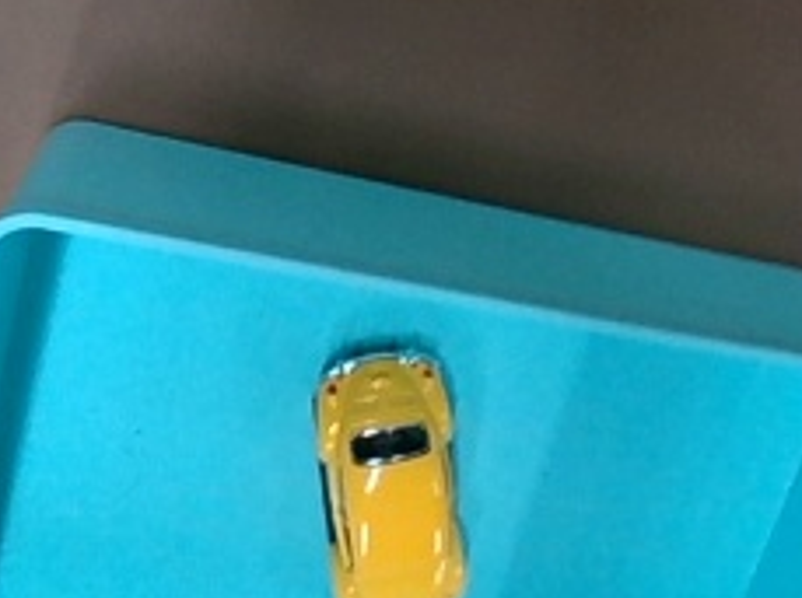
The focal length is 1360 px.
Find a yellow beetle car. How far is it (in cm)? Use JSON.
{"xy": [390, 484], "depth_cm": 46.0}
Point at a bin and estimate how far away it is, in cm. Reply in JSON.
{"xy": [460, 225], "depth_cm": 42.6}
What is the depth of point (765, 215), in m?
0.50
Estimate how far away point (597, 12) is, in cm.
45.1
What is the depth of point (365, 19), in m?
0.43
